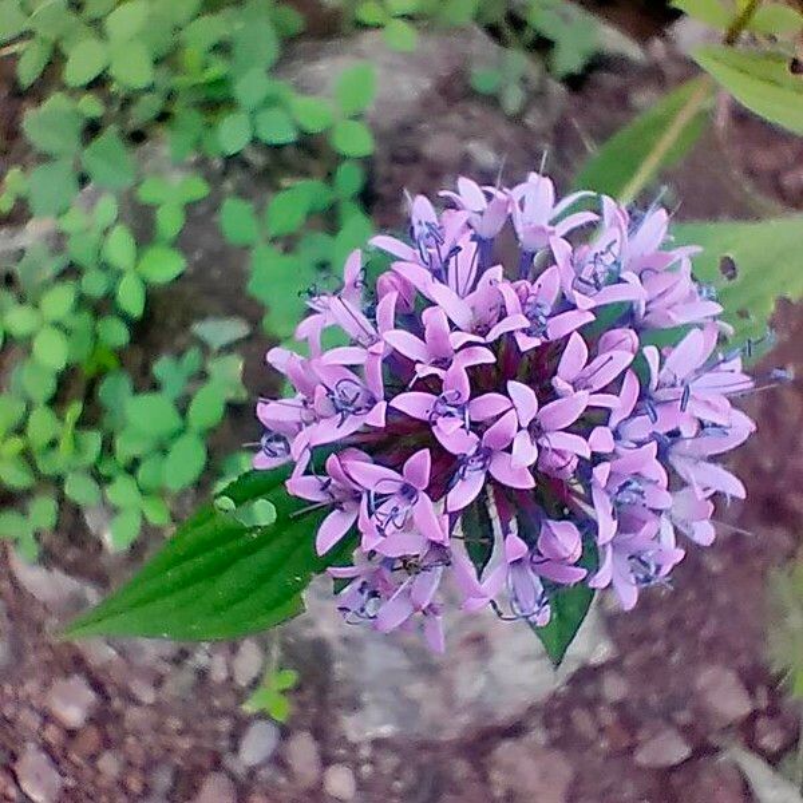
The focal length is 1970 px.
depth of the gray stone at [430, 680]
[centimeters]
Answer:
37.9 cm
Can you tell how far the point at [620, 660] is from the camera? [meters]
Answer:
0.387 m
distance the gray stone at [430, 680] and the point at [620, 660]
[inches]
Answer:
1.5 in
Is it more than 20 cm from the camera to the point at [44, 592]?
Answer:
yes
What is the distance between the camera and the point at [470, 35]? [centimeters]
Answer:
37.4 cm
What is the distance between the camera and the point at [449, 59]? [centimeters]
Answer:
37.2 cm
